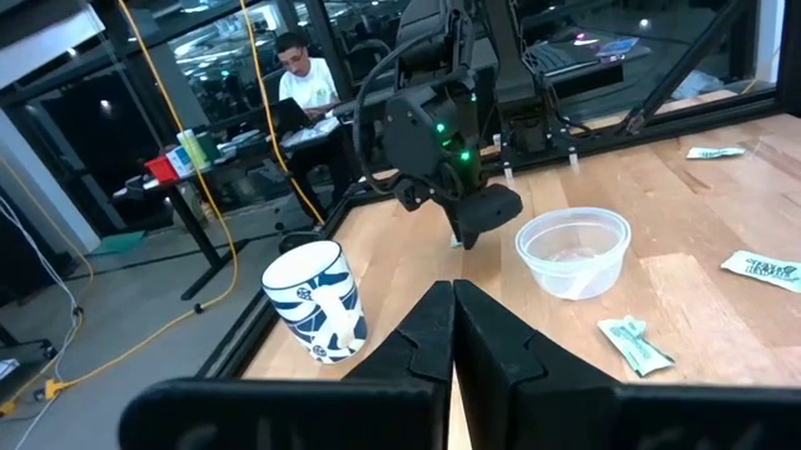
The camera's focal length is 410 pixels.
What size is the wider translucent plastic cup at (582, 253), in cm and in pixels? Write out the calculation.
Real size ≈ 9.0 cm
Endpoints: (518, 253), (623, 253)
Apparent size = 623 − 518 = 105 px
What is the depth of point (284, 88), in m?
2.30
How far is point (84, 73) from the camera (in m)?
3.37
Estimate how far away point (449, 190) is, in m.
0.42
